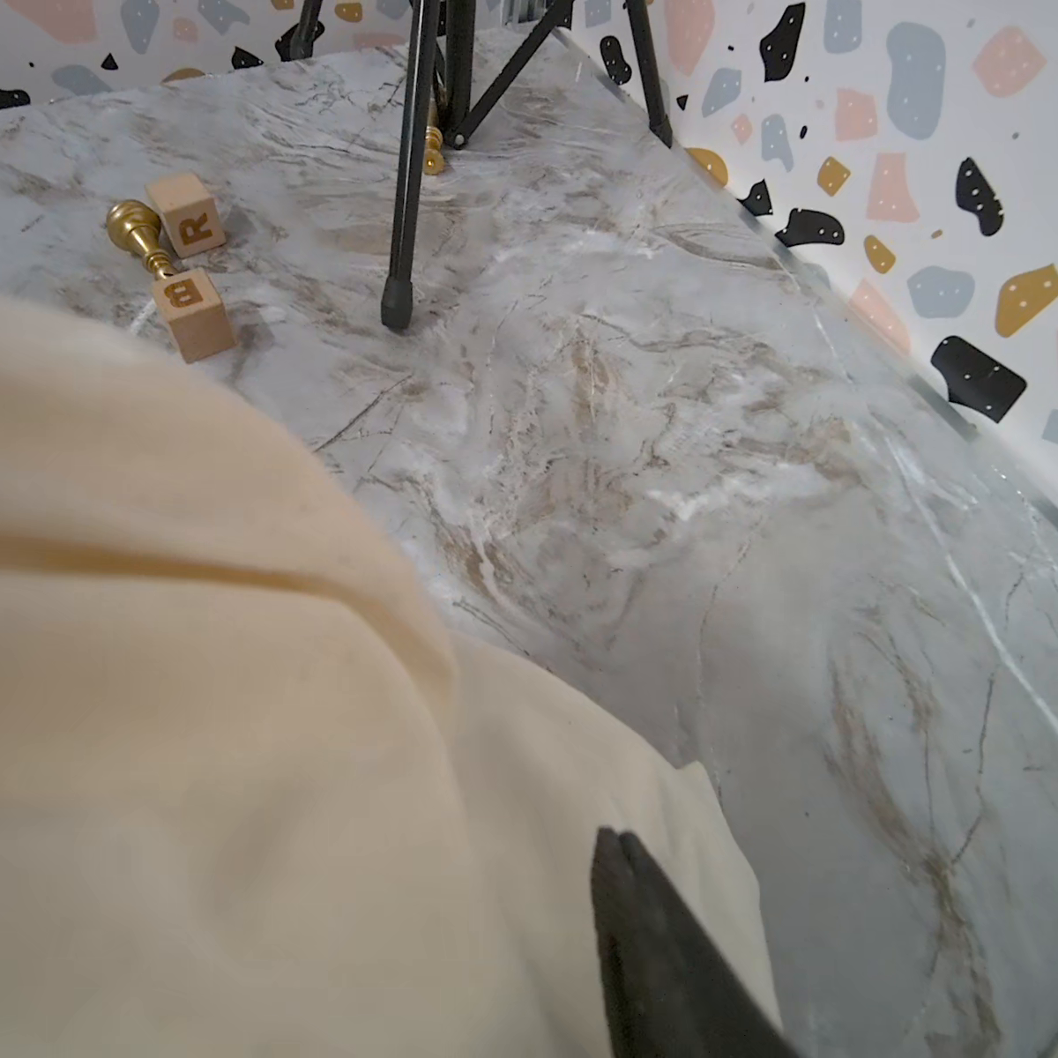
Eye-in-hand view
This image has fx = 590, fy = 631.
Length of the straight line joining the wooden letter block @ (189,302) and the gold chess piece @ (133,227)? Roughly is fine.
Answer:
~8 cm
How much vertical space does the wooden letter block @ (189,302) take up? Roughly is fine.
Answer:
~3 cm
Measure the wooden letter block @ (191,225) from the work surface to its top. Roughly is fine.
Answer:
~3 cm
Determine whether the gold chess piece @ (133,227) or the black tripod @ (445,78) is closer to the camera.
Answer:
the gold chess piece
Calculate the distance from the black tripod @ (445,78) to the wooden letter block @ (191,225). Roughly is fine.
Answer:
~20 cm
